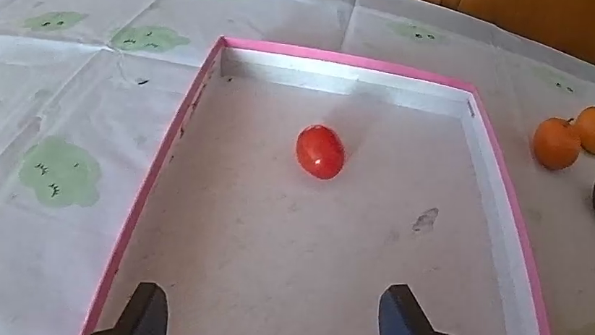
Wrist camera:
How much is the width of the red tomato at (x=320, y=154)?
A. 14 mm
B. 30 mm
B. 30 mm
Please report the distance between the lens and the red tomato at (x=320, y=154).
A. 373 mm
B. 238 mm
B. 238 mm
